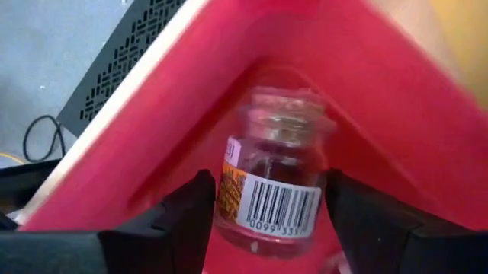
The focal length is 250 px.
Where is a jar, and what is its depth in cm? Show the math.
Pixel: (270, 199)
Edges: (258, 254), (291, 90)
Size in the image = sqrt((291 - 258)^2 + (254 - 90)^2) = 167 px
Physical size ≈ 6.3 cm
Depth = focal length * physical size / size in the image = 250 * 6.3 / 167 = 9.4 cm
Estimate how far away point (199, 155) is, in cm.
12.3
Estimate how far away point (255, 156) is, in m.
0.089
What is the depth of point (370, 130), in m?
0.113
